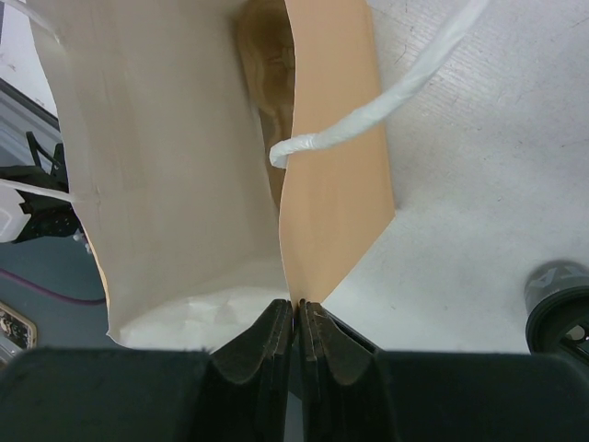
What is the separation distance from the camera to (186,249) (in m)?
0.241

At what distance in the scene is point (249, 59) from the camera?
345 mm

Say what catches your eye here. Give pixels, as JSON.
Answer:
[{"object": "white twisted handle", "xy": [368, 121]}]

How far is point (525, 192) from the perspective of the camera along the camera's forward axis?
1.144 feet

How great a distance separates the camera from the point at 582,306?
271 mm

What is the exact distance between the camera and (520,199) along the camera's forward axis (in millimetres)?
352

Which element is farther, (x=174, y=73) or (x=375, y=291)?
(x=375, y=291)

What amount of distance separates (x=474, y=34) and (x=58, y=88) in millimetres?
336

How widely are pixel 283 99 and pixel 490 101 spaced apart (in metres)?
0.196

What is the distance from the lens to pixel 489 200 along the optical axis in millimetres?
362

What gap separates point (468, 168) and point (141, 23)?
12.31 inches

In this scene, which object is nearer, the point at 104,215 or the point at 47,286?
the point at 104,215

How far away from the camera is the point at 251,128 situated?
359 mm

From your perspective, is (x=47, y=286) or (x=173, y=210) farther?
(x=47, y=286)

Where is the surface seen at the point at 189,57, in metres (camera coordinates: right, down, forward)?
(-0.079, -0.124, 0.276)

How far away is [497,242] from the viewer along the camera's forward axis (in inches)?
14.61

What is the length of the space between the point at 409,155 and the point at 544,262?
0.565 ft

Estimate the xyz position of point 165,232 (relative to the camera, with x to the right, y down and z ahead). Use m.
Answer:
(-0.080, 0.008, 0.228)
